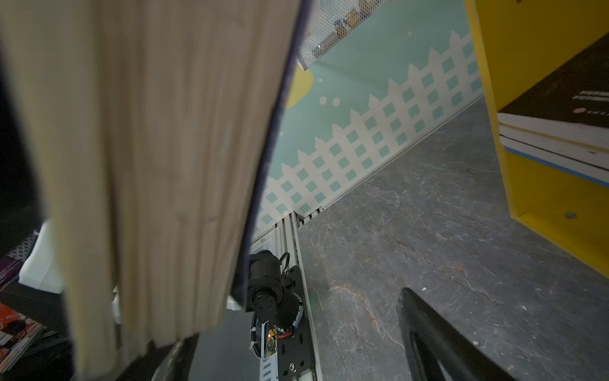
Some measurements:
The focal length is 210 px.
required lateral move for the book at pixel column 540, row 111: right
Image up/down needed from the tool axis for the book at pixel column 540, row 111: up
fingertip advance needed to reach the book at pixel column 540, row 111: 14.0 centimeters
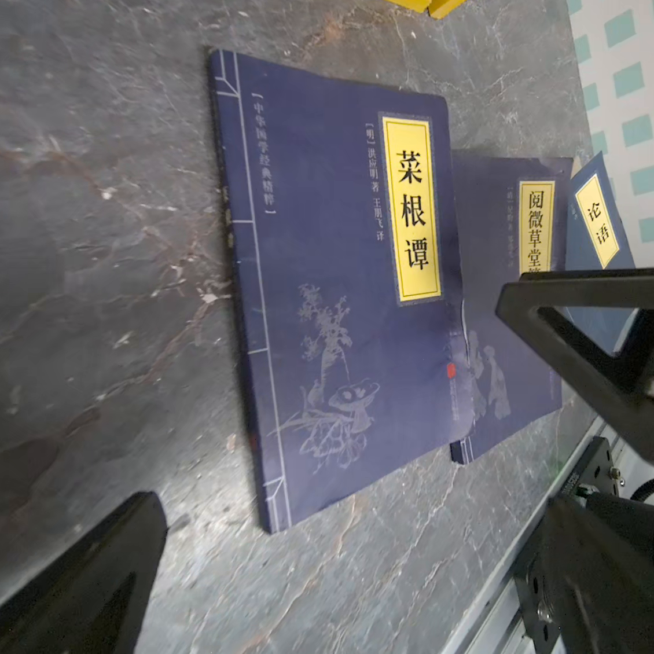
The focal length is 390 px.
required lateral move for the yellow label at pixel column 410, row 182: right
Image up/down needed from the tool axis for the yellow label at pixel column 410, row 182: up
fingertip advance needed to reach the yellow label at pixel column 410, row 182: 15.7 centimeters
